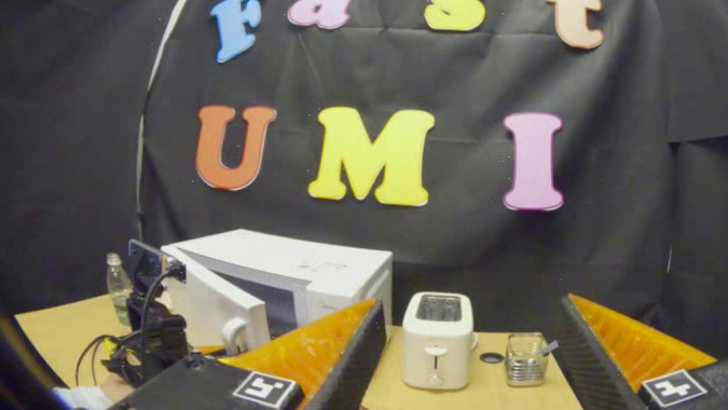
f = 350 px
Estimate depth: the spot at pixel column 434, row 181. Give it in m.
0.924 m.
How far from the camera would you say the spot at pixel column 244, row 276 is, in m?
0.608 m from the camera.
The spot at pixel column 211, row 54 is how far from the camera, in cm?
Looks like 106.4 cm.
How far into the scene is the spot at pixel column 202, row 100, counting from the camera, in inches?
The camera is 42.2 in from the spot at pixel column 202, row 100.
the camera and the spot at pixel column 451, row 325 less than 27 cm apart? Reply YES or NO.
NO
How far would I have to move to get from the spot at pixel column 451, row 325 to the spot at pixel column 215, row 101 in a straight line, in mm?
Just about 1050 mm.
